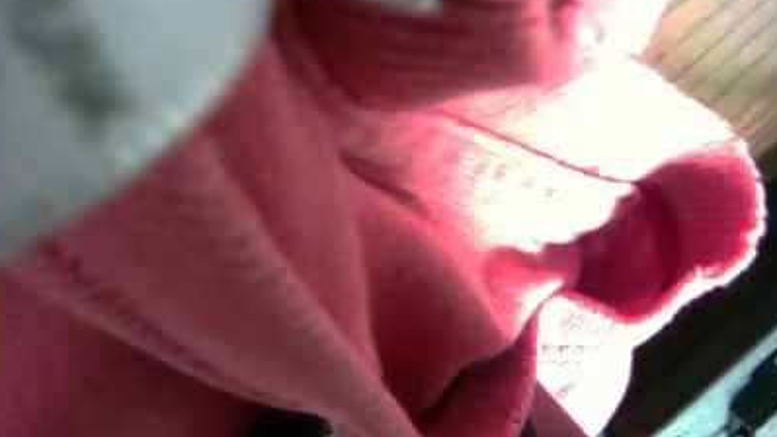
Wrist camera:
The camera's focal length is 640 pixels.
To face the red cloth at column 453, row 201 head-on, the hand should translate 0.01 metres right and 0.03 metres up.
